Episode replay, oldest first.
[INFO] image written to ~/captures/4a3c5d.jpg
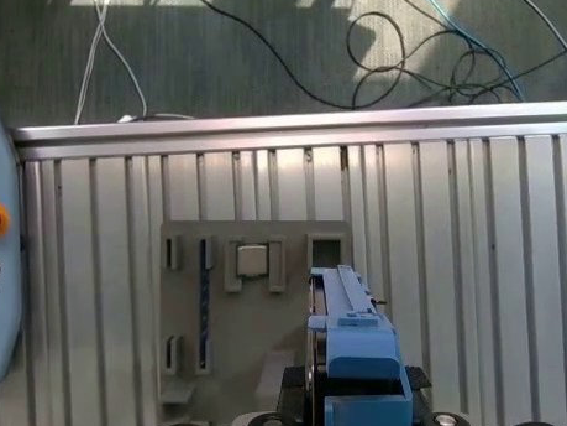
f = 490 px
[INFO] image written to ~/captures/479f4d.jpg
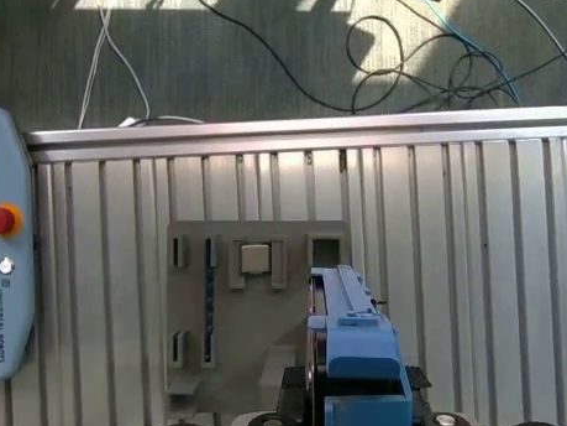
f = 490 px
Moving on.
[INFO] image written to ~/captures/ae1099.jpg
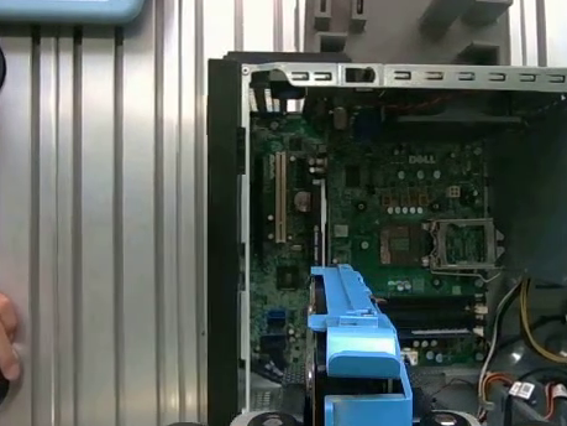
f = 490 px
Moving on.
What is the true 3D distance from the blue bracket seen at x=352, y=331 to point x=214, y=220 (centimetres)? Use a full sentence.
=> The actual distance between the blue bracket seen at x=352, y=331 and point x=214, y=220 is close to 19.7 centimetres.
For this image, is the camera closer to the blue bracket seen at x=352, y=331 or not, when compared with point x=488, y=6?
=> yes
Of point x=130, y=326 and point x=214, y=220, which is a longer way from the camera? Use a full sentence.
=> Of point x=130, y=326 and point x=214, y=220, the more remote from the camera is point x=130, y=326.
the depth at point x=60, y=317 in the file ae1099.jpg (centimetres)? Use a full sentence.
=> Along the camera's viewing axis, point x=60, y=317 in the file ae1099.jpg is 49.4 centimetres out.
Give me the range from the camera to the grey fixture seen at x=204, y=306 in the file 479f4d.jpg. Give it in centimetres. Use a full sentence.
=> From the lens, the grey fixture seen at x=204, y=306 in the file 479f4d.jpg is about 56.0 centimetres away.
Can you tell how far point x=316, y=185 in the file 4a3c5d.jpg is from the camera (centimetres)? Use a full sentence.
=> The range from the camera to point x=316, y=185 in the file 4a3c5d.jpg is 54.5 centimetres.
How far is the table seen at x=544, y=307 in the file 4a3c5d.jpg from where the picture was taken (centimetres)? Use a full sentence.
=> The table seen at x=544, y=307 in the file 4a3c5d.jpg is at a depth of 52.9 centimetres.
